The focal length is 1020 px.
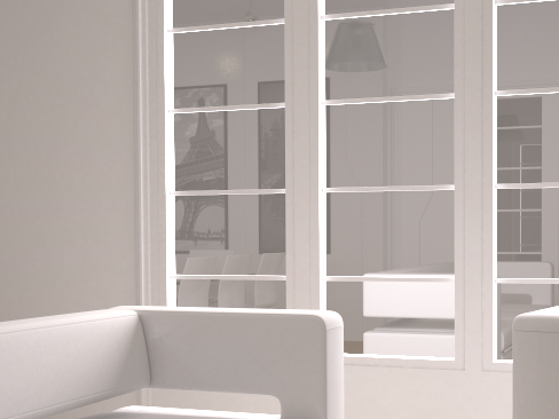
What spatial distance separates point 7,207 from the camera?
535 cm

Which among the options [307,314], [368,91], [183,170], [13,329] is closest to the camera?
[13,329]

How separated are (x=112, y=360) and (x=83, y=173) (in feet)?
7.23

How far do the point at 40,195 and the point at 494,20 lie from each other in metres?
2.44

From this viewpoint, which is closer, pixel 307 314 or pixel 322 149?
pixel 307 314

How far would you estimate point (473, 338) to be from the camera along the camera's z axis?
441cm

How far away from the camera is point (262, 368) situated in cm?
317

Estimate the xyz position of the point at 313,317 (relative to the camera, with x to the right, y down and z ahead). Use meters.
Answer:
(0.10, 0.33, 3.12)

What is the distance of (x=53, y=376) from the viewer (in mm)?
2831

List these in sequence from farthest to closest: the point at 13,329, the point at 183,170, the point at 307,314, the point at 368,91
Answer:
the point at 183,170
the point at 368,91
the point at 307,314
the point at 13,329

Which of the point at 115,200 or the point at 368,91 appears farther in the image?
the point at 115,200

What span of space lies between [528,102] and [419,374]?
4.21 ft

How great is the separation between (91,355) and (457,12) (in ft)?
7.74

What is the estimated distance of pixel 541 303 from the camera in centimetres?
435

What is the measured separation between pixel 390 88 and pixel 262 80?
0.63 metres

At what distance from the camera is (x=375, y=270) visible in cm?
463

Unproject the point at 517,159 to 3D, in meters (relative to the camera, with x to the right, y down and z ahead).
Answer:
(1.03, -0.21, 4.40)

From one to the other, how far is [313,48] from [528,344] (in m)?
2.03

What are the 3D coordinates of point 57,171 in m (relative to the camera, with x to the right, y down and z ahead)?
(-1.13, -0.19, 5.23)

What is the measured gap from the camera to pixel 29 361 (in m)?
2.75

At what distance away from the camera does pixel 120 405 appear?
507cm

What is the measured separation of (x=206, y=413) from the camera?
11.0ft

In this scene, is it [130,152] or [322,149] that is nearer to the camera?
[322,149]
